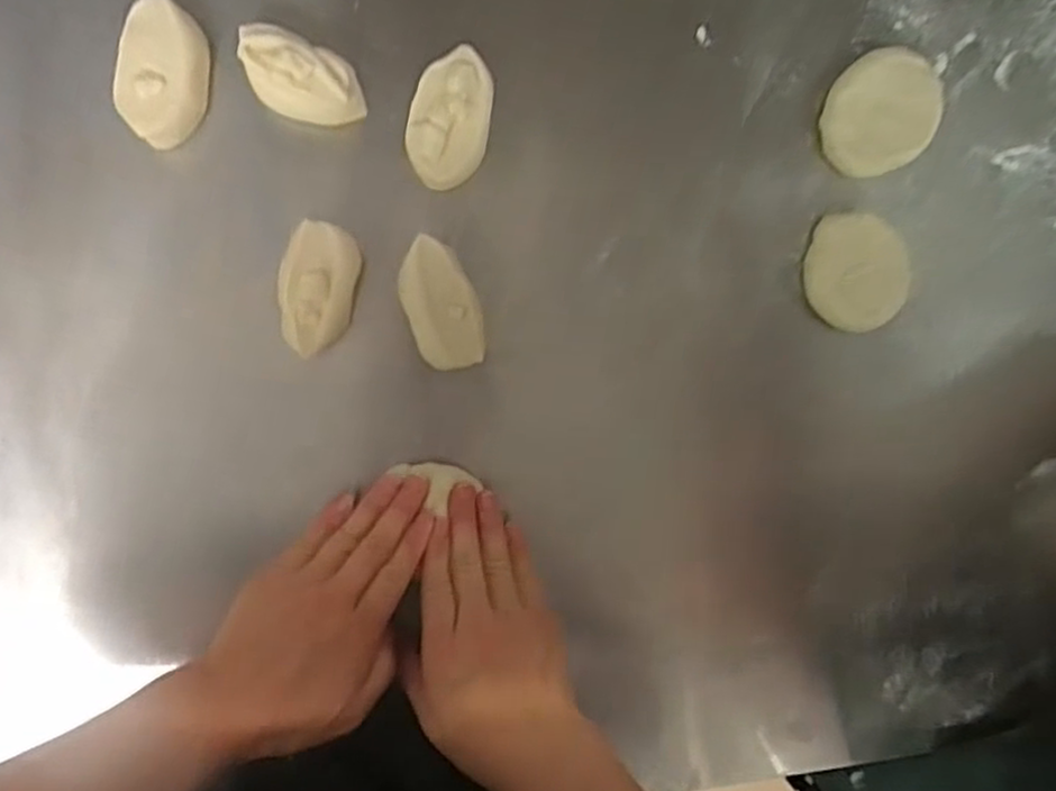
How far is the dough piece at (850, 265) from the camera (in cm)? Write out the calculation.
Opposite edges: (856, 211), (856, 333)
Actual span ≈ 7.5 cm
Span in pixels = 333 - 211 = 122 px
Focal length ≈ 790 px
Depth = focal length · actual span / span in pixels = 790 · 7.5 / 122 = 48.6 cm
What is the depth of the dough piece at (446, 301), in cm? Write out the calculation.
Opposite edges: (418, 234), (468, 367)
Actual span ≈ 8.2 cm
Span in pixels = √((468 - 418)² + (367 - 234)²) = 142 px
Depth = focal length · actual span / span in pixels = 790 · 8.2 / 142 = 45.6 cm
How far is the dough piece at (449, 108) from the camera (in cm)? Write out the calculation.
Opposite edges: (465, 43), (435, 190)
Actual span ≈ 8.5 cm
Span in pixels = √((465 - 435)² + (190 - 43)²) = 150 px
Depth = focal length · actual span / span in pixels = 790 · 8.5 / 150 = 44.8 cm
